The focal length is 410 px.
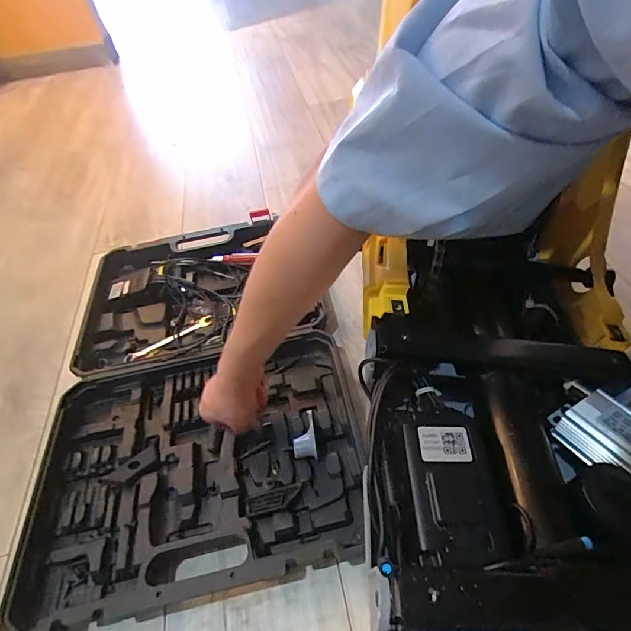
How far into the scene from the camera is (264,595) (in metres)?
0.464

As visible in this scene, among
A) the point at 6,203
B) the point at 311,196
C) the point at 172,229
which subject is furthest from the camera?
the point at 6,203

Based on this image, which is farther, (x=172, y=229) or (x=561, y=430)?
(x=172, y=229)

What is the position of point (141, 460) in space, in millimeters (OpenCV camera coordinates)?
(-231, 195, 564)

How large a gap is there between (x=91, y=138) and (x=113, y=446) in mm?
1030

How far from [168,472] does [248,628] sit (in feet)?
0.713

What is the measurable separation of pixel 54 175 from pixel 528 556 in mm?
1522

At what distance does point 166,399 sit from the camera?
0.642 metres

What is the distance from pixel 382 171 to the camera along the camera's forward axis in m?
0.257

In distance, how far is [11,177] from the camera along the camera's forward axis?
129.2cm

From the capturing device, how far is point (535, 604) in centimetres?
21.0

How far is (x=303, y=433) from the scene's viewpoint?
1.857 feet

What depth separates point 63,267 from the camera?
3.181 ft

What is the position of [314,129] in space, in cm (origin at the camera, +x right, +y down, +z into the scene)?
(0.0, -60.1, 136.8)

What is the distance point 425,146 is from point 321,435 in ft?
1.374

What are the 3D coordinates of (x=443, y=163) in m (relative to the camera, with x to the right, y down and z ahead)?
(0.074, -0.086, 0.235)

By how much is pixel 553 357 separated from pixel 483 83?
0.260 metres

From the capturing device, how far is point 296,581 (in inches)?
18.42

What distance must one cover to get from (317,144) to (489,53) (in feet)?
4.122

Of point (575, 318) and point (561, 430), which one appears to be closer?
point (561, 430)

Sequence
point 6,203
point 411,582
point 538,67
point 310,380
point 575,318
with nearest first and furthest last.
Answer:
point 538,67 → point 411,582 → point 575,318 → point 310,380 → point 6,203

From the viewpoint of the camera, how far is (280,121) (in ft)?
4.519

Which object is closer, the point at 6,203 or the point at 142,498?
the point at 142,498
